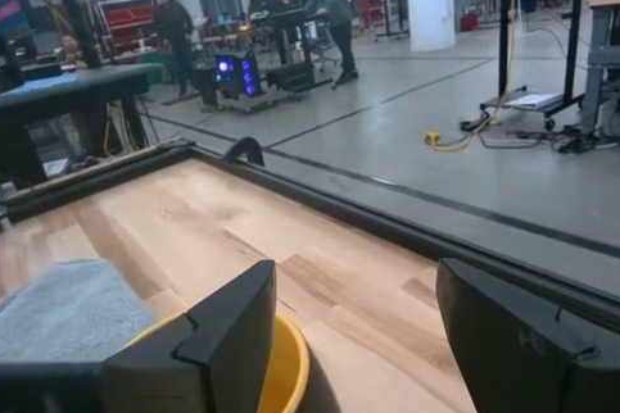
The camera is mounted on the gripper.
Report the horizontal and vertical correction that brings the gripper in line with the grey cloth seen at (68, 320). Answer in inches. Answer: left by 8.6 in, then down by 6.2 in
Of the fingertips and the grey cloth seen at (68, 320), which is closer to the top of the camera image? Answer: the fingertips
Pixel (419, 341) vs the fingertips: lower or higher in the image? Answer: lower
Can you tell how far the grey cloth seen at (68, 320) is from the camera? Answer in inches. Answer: 13.6 in
